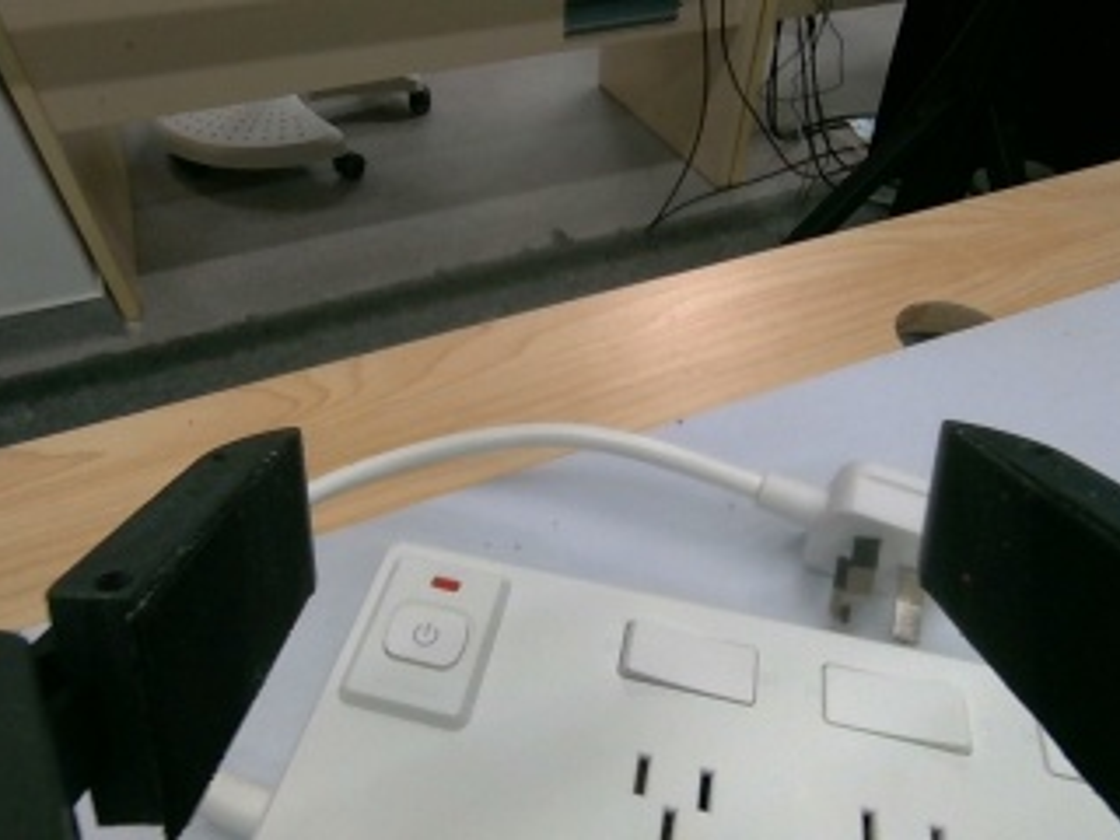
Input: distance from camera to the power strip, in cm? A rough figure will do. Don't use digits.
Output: Sixteen centimetres.
